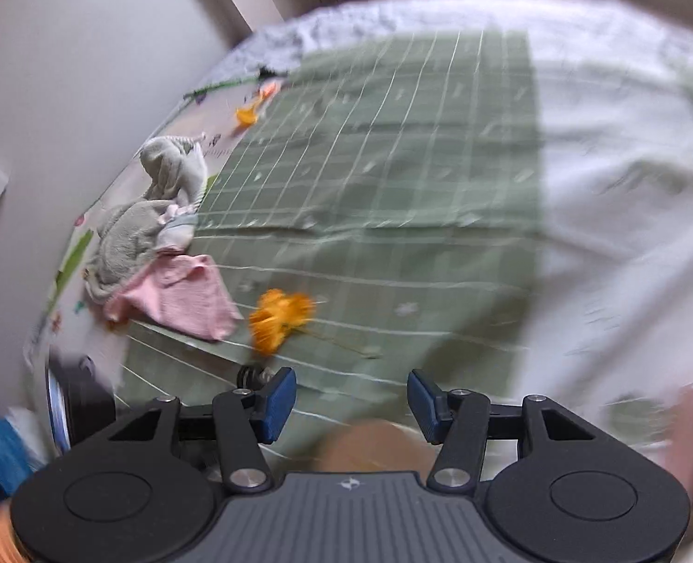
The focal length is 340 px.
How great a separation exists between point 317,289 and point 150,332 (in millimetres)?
271

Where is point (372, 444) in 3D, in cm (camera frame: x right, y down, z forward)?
(1.6, 9.8, 19.1)

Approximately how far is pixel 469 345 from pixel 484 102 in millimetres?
371

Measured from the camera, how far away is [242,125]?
64.8 cm

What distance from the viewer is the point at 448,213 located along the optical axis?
35.1 centimetres

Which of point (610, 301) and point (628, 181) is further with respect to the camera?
point (628, 181)

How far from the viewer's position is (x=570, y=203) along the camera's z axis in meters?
0.292

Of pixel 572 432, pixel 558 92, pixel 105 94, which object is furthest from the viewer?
pixel 105 94

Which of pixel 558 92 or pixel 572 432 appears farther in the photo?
pixel 558 92

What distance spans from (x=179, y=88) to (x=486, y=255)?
1.289m

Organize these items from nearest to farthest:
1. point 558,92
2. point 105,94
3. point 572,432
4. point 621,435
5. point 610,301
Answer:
point 572,432 → point 621,435 → point 610,301 → point 558,92 → point 105,94

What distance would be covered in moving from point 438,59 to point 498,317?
0.514m

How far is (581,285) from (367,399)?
0.226 meters

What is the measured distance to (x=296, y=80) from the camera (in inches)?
26.53

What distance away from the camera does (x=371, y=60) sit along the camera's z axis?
1.984ft

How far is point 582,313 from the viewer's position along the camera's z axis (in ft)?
0.854

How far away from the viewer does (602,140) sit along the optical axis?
0.332m

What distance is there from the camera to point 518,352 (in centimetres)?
27.1

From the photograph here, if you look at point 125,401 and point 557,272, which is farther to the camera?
point 125,401

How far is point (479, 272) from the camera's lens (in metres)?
0.297

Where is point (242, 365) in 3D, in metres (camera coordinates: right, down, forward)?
(-0.115, 0.092, 0.361)

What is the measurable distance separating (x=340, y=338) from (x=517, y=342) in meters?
0.168

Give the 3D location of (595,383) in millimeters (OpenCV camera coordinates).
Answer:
(211, 84, 228)
